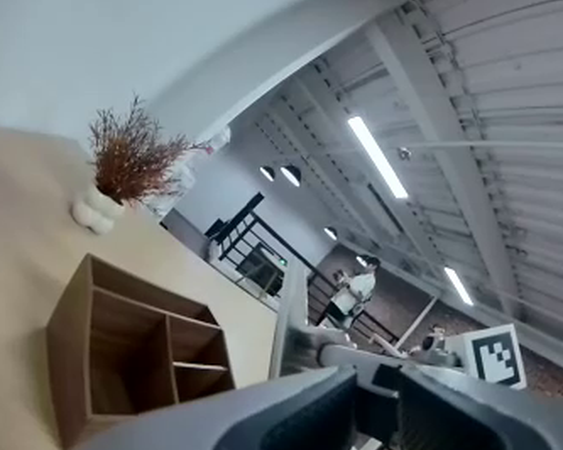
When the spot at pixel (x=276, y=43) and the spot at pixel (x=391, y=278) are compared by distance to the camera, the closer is the spot at pixel (x=276, y=43).
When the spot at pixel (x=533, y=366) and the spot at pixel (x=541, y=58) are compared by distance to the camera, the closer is the spot at pixel (x=541, y=58).
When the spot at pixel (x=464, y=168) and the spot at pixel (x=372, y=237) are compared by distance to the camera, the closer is the spot at pixel (x=464, y=168).
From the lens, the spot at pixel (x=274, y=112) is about 15.4 ft away.
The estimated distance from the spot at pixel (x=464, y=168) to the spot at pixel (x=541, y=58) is 4.1 ft.
